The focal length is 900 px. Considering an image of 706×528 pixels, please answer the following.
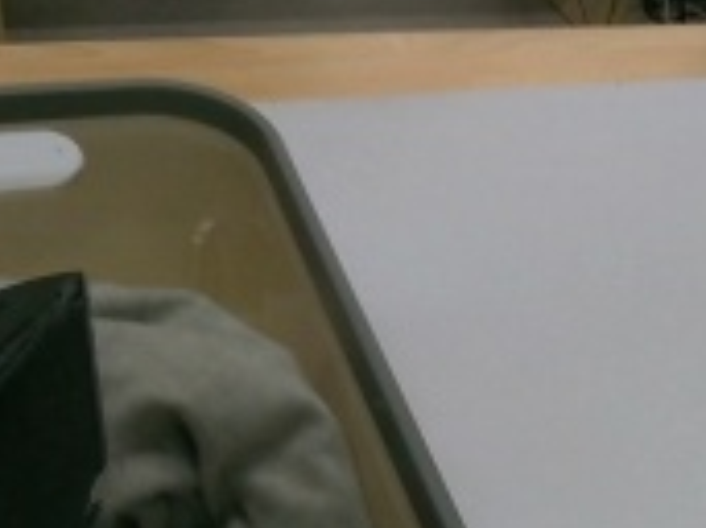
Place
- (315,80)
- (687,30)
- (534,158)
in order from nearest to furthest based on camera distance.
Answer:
(534,158) < (315,80) < (687,30)

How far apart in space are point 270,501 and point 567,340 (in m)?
0.180

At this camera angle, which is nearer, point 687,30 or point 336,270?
point 336,270

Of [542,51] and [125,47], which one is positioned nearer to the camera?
[125,47]

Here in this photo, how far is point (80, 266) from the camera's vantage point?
31.3 centimetres

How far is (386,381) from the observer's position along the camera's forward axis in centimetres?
20.5

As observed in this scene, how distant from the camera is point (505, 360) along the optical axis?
13.33 inches

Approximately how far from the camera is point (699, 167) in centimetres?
45.3

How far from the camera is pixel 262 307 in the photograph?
292mm

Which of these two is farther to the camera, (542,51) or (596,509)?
(542,51)

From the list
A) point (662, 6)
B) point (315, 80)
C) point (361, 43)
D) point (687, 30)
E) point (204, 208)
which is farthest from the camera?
point (662, 6)

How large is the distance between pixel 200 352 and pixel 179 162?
108mm

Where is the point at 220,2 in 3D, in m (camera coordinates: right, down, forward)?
(-0.257, -0.515, 1.770)

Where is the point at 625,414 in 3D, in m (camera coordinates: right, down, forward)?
(0.101, 0.055, 0.326)

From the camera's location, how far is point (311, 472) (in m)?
0.205

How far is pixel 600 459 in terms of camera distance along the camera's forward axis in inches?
12.21

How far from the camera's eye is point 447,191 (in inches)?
16.16

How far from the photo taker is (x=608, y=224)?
409 millimetres

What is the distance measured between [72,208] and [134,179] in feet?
0.074

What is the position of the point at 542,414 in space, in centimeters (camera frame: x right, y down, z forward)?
(6.9, 5.4, 32.2)

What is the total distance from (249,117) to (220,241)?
0.168ft

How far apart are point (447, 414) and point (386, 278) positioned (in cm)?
7.0
